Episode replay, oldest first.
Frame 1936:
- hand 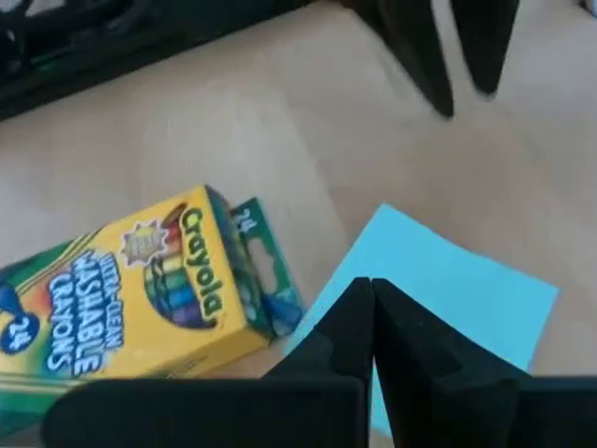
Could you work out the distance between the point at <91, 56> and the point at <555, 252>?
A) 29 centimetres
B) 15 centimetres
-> A)
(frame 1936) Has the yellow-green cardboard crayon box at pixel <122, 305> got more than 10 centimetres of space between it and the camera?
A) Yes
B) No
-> A)
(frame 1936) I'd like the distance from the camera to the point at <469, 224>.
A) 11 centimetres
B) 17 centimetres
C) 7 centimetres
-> B)
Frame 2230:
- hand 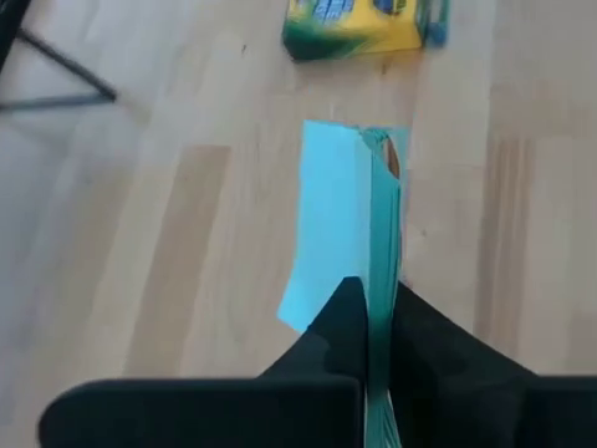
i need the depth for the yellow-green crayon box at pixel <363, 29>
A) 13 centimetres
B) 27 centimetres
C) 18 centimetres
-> B)
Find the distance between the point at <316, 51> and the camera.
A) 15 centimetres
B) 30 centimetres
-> B)
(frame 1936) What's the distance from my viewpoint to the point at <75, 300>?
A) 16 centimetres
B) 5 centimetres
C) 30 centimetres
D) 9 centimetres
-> A)
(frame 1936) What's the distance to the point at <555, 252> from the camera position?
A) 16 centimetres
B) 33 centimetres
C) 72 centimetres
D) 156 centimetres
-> A)
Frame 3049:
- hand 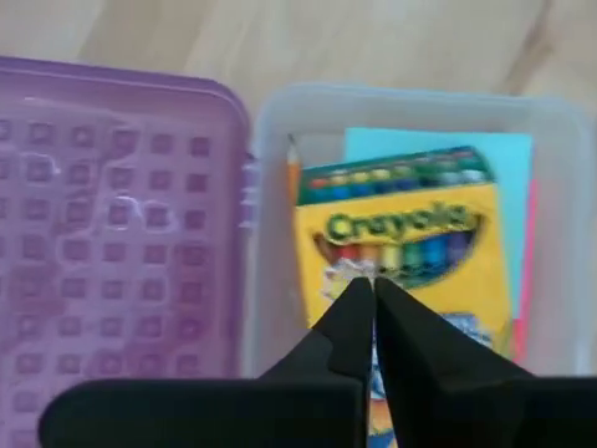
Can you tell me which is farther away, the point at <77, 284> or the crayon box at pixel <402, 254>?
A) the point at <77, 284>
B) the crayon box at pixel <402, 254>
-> A)
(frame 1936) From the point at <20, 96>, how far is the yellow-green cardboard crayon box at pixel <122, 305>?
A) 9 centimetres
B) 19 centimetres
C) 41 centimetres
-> B)
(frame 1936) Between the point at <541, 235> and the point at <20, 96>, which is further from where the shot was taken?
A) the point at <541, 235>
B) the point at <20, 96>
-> B)
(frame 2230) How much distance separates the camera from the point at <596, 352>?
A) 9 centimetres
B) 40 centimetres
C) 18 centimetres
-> C)
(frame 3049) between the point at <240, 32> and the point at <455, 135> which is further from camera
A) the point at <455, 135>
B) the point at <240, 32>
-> B)
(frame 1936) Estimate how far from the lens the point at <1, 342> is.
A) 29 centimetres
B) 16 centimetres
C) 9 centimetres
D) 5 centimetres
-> B)
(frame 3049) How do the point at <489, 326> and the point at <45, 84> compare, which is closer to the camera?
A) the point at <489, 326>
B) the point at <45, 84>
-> A)
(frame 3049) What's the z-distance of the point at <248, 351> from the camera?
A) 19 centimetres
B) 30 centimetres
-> A)
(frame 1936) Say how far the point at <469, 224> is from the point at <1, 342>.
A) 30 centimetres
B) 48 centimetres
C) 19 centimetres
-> C)
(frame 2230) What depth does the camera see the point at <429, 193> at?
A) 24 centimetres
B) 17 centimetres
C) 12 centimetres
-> A)
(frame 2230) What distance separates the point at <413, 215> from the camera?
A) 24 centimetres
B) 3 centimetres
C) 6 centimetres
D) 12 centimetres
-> A)
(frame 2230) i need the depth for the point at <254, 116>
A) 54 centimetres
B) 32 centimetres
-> B)
